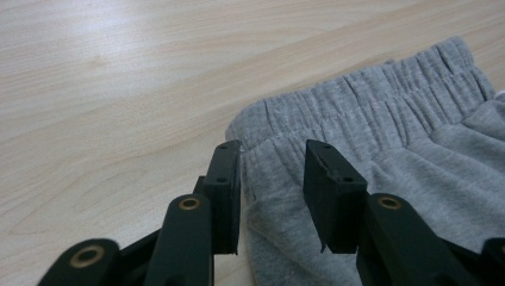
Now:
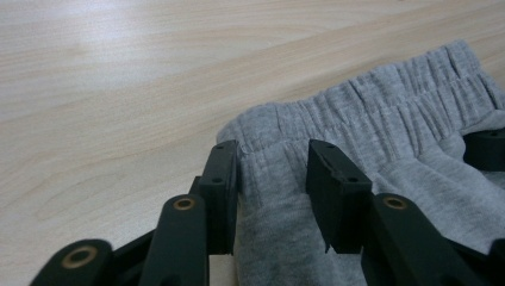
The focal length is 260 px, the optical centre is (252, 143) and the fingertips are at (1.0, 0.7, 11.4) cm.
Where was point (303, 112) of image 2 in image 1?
[300, 103]
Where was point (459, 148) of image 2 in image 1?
[450, 138]
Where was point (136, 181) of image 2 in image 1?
[157, 176]
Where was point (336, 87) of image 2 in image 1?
[332, 81]
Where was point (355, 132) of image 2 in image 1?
[350, 123]
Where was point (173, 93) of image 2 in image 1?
[185, 96]
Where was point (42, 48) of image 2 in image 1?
[67, 62]
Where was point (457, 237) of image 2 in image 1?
[443, 215]
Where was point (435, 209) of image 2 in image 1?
[421, 191]
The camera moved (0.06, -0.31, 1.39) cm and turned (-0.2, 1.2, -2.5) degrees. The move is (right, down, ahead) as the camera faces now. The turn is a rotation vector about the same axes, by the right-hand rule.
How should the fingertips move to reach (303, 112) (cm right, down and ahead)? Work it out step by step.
Same point in image 1: (300, 103)
Lens distortion: small
Corrected for the turn = (300, 103) rotated by (0.2, -1.2, 2.5) degrees = (296, 104)
Shift in y = 104 - 112 = -8 px, too small to triangulate
Depth by eye ~ 12.8 cm
Right of the camera = (x - centre x) * depth / focal length = (303 - 252) * 12.8 / 260 = 2.5 cm
Down from the camera = (y - centre y) * depth / focal length = (112 - 143) * 12.8 / 260 = -1.5 cm
From the fingertips = (right, down, depth) - fingertips = (2.5, -1.5, 12.8) - (1.0, 0.7, 11.4) = (1.5, -2.2, 1.4) cm
Between the fingers? no
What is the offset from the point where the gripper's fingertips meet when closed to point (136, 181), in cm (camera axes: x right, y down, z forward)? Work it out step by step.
Same point in image 1: (157, 176)
Lens distortion: small, but there's too little parallax to triangulate reliably
Depth by eye ~ 12.2 cm
Right of the camera = (x - centre x) * depth / focal length = (136 - 252) * 12.2 / 260 = -5.4 cm
Down from the camera = (y - centre y) * depth / focal length = (181 - 143) * 12.2 / 260 = 1.8 cm
From the fingertips = (right, down, depth) - fingertips = (-5.4, 1.8, 12.2) - (1.0, 0.7, 11.4) = (-6.4, 1.1, 0.8) cm
Between the fingers? no
